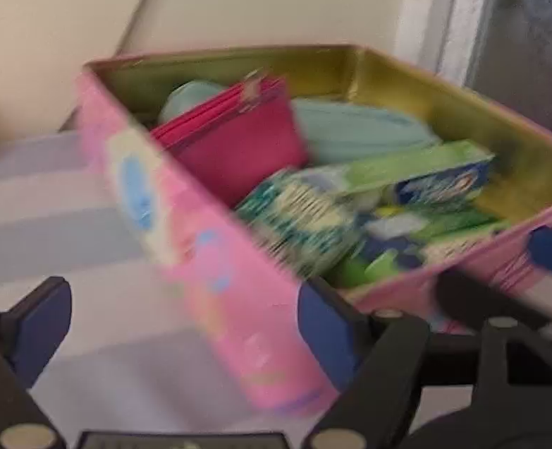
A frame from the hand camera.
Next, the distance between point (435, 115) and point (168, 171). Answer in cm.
31.1
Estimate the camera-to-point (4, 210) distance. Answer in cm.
30.3
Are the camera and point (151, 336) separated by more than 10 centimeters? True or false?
True.
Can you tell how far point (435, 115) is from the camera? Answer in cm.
46.8
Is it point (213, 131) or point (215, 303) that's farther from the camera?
point (213, 131)
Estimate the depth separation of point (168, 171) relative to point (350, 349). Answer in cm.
13.6
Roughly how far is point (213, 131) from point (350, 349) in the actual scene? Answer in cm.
20.6
